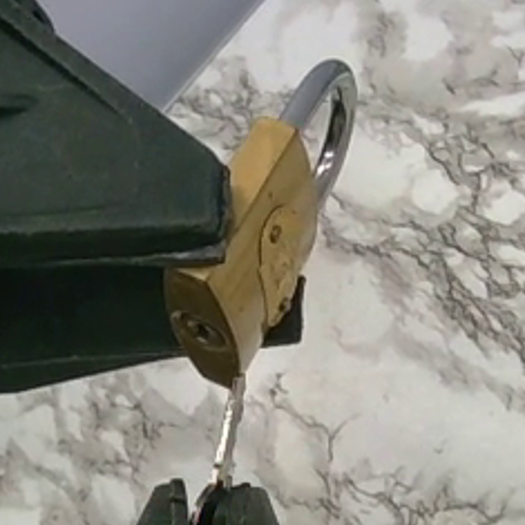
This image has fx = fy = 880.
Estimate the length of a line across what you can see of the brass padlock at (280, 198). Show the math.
Real size ≈ 5.7 cm
Endpoints: (190, 356), (351, 75)
Size in the image = √((351 − 190)² + (356 − 75)²) = 324 px
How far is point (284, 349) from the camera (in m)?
0.48
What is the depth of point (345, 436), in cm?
43.1
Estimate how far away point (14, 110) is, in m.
0.13
